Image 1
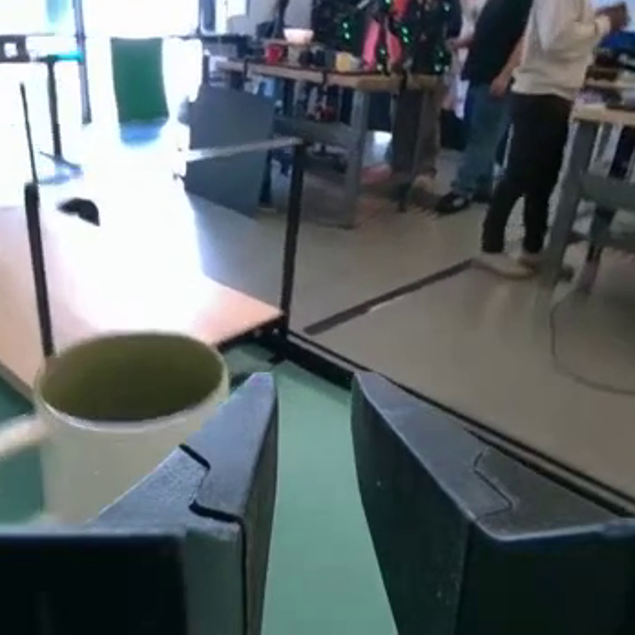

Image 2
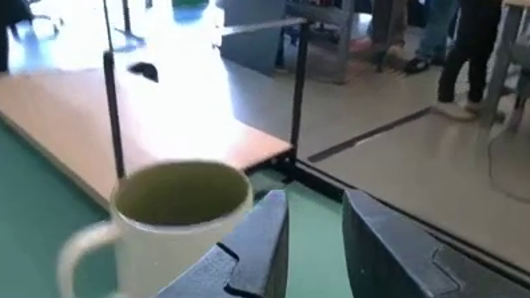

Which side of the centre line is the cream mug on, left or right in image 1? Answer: left
